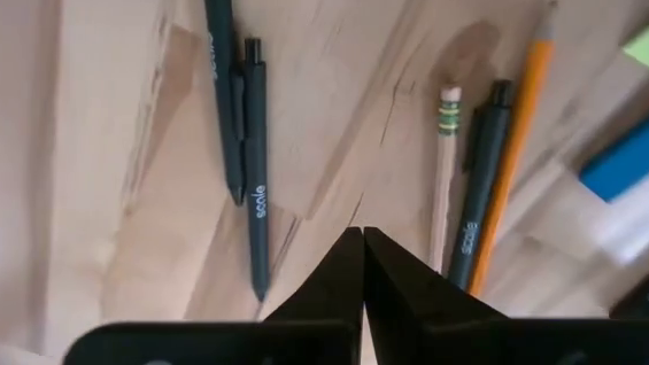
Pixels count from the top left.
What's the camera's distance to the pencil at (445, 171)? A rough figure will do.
17 centimetres, roughly.
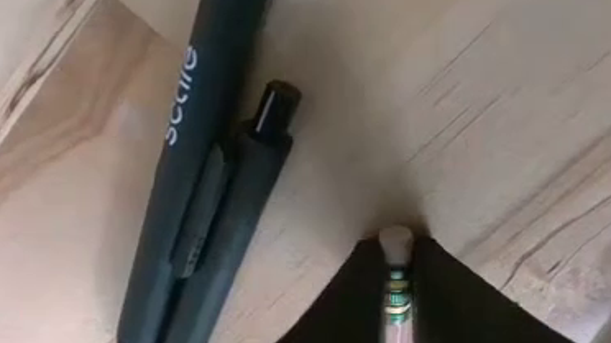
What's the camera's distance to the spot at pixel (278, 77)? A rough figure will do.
10 centimetres, roughly.
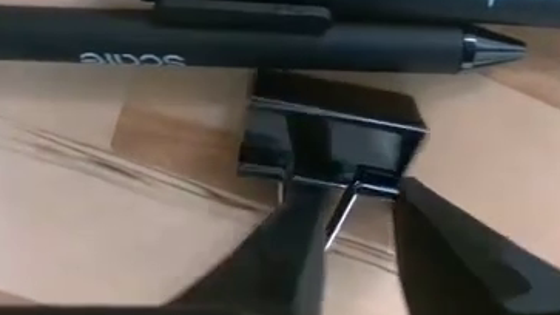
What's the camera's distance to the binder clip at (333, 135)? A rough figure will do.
9 centimetres, roughly.
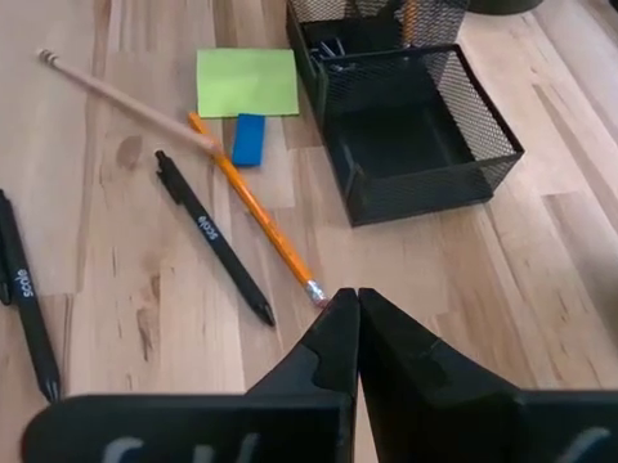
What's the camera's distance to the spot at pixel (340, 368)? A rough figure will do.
6 centimetres, roughly.
